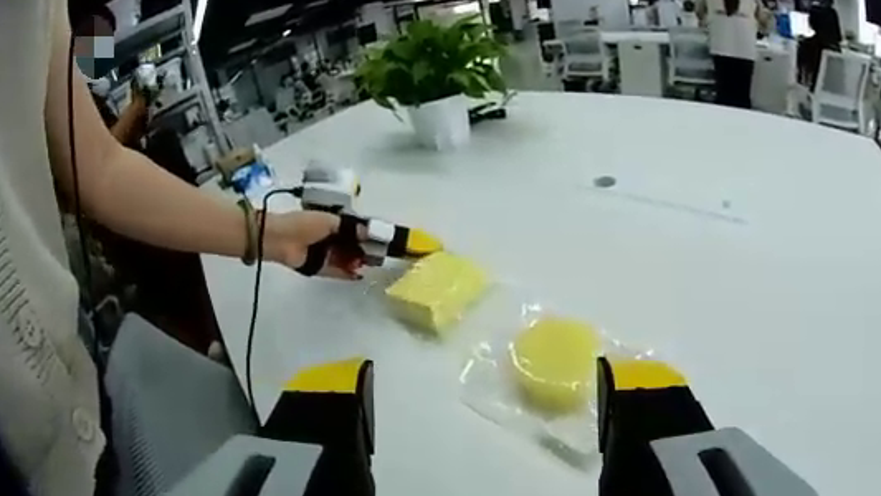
Suppose one were moved onto the camera's line of sight to the other, both keeping their distances. Which of the potted plant or the square yellow silicone block at <437, 288> would be blocked?
(A) the square yellow silicone block
(B) the potted plant
B
Suppose the square yellow silicone block at <437, 288> and the potted plant were aligned directly in front of the lens, one behind the other. Which would hide the other, the potted plant or the square yellow silicone block at <437, 288>?
(A) the potted plant
(B) the square yellow silicone block
B
In pixel coordinates with the origin at the top-left and y increasing downward, which has the smaller y value: the potted plant or the square yellow silicone block at <437, 288>?
(A) the potted plant
(B) the square yellow silicone block
A
